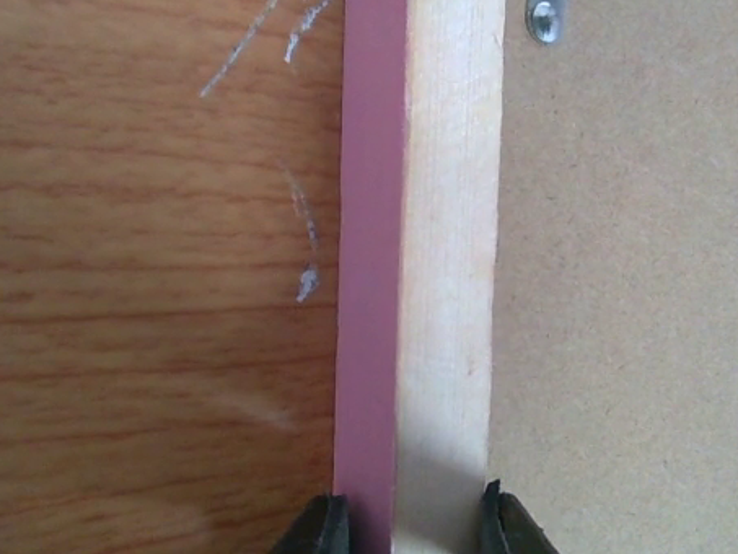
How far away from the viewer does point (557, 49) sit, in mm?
About 110 mm.
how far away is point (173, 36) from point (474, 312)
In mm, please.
About 54 mm.
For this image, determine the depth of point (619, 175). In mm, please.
About 117 mm.
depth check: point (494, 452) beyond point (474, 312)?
Yes.
